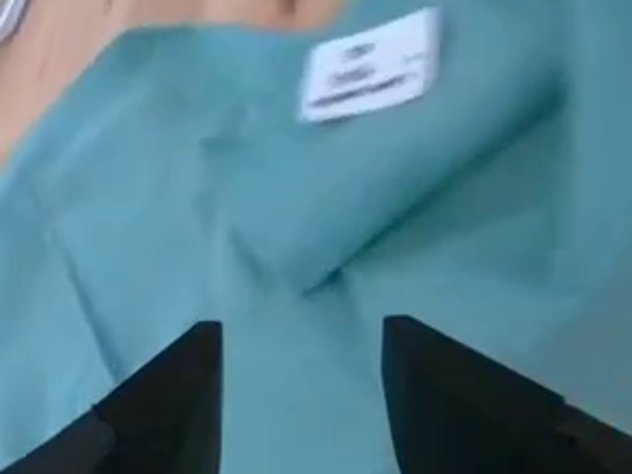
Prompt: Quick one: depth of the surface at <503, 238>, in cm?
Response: 22.6

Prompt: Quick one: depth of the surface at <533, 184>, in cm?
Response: 22.8

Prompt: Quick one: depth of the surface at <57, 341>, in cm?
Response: 30.4

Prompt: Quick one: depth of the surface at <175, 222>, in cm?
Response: 29.2

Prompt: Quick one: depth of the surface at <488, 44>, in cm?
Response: 23.6

